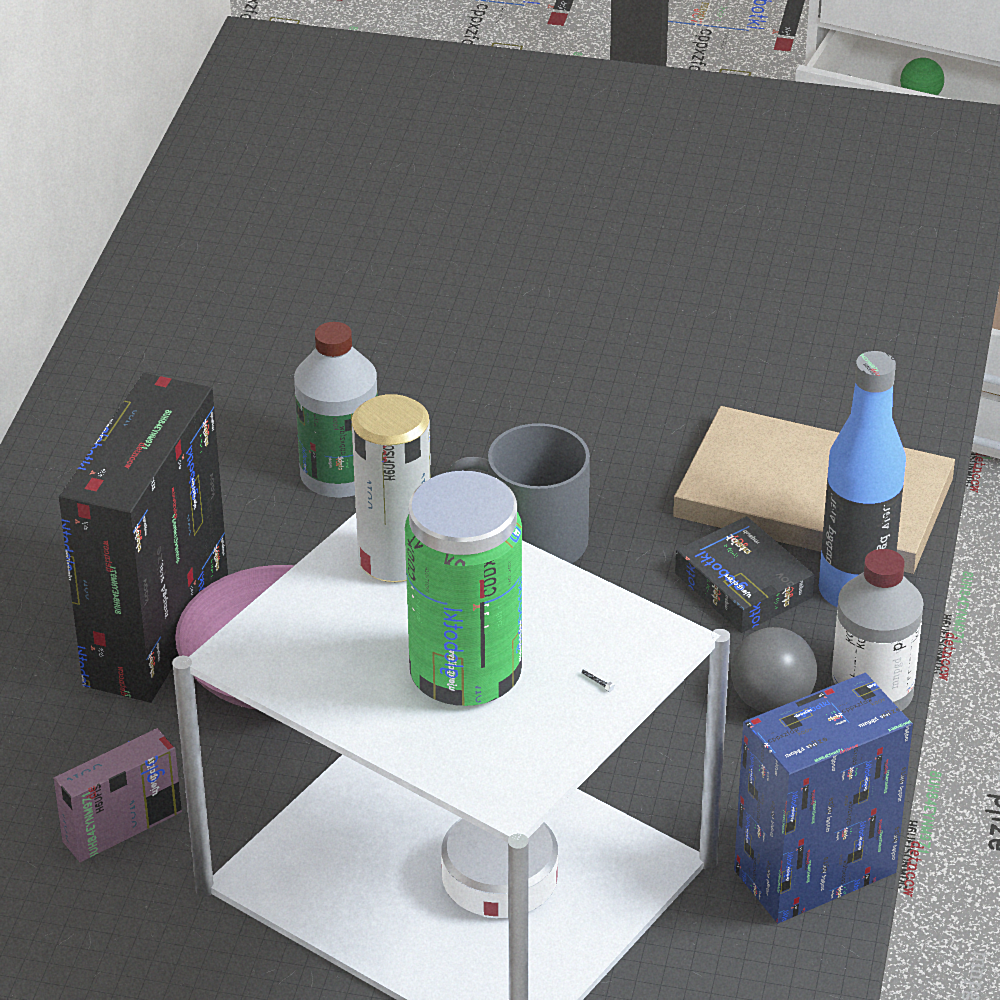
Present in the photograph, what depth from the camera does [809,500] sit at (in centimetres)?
261.2

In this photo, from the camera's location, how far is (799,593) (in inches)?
100.08

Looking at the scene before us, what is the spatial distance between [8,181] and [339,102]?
1.787 feet

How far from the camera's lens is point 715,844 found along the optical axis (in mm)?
2318

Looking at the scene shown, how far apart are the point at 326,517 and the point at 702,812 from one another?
493 mm

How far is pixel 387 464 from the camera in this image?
2155 millimetres

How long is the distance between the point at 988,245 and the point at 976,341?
147 millimetres

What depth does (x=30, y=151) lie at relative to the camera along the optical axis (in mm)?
2684

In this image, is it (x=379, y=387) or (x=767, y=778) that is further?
(x=379, y=387)

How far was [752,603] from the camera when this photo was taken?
2.513 m

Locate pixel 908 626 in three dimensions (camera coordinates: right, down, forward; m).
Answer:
(0.310, 0.096, 2.398)

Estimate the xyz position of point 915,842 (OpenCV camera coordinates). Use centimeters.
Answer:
(46.9, 38.6, 356.7)

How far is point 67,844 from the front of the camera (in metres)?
2.350

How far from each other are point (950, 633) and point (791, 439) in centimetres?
121.2

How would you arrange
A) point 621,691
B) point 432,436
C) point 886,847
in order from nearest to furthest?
point 621,691, point 886,847, point 432,436

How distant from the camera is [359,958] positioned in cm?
226.1

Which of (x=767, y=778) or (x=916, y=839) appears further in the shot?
(x=916, y=839)
